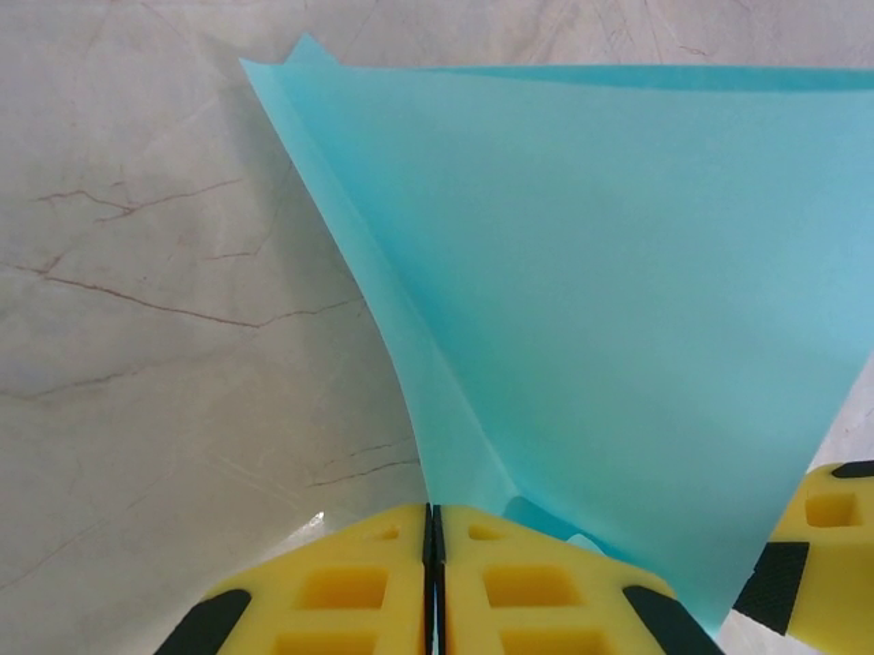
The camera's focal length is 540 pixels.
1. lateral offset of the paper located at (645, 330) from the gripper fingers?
About 3.7 centimeters right, I think.
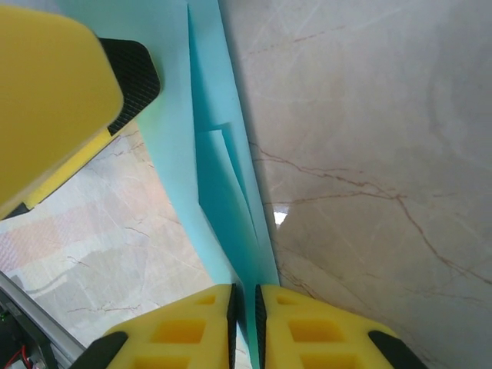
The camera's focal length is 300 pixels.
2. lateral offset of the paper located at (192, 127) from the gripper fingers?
About 1.6 centimeters left, I think.
